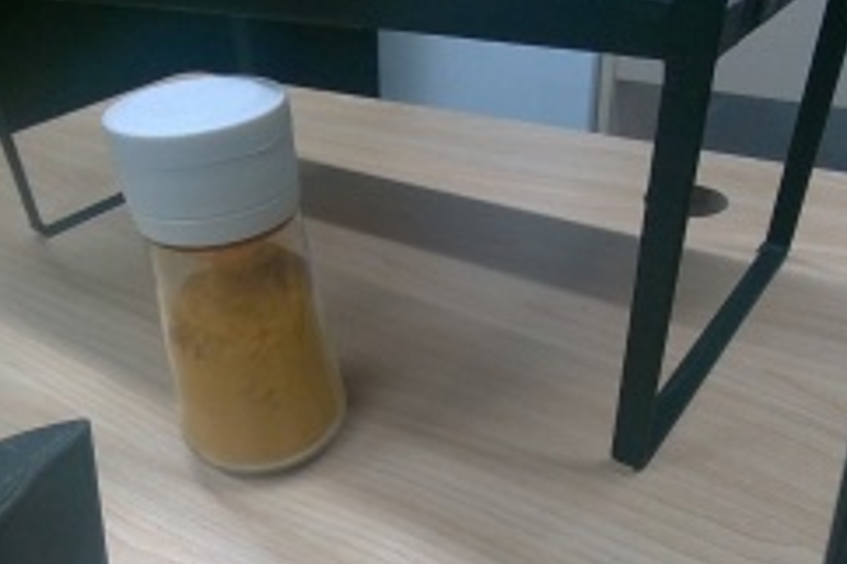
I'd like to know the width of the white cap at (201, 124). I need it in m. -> Roughly 0.061 m.
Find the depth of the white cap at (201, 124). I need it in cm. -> The depth is 25.6 cm.
